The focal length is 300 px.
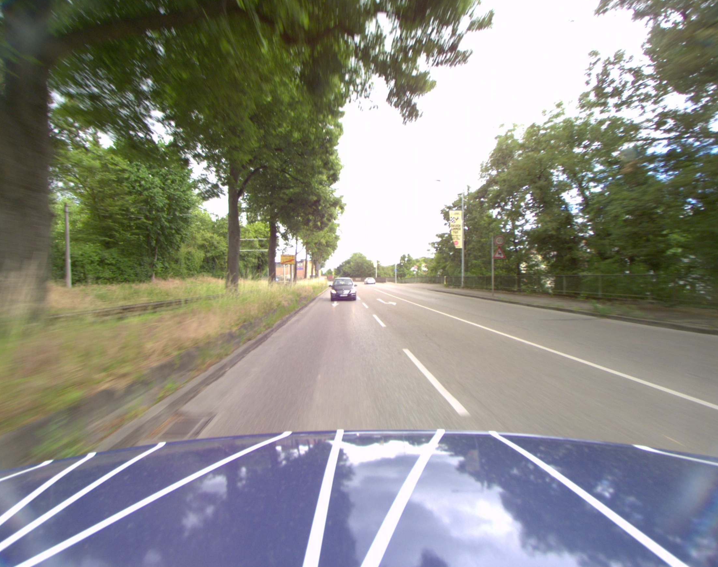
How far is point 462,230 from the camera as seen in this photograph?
2932 centimetres

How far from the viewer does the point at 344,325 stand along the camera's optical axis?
10.3m

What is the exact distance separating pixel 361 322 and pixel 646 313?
9.84 meters

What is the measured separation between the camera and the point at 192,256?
34212 mm

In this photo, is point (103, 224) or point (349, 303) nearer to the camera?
point (349, 303)

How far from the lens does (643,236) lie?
43.5ft

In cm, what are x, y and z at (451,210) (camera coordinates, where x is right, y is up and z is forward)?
(968, 779, 3218)

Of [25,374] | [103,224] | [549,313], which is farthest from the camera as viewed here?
[103,224]

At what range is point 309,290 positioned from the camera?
21853mm

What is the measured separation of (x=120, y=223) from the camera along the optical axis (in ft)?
81.8

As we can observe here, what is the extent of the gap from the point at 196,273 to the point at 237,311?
32232mm

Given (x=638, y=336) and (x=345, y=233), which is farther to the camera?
(x=345, y=233)

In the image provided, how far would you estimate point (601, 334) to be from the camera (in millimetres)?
8252

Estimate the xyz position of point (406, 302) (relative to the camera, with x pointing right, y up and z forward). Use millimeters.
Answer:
(2878, -1160, 18628)

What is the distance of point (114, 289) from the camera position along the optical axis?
20.6 meters

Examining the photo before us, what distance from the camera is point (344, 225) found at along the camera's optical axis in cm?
3718

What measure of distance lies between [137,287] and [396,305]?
2048 cm

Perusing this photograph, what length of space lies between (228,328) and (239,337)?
47cm

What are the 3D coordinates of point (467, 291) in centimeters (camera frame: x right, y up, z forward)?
(865, -65, 2466)

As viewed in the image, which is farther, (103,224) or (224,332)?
(103,224)

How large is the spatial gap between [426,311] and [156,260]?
2508 centimetres

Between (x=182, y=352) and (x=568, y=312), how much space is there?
12.9 metres

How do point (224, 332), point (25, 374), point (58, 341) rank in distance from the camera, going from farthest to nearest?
point (224, 332) > point (58, 341) > point (25, 374)
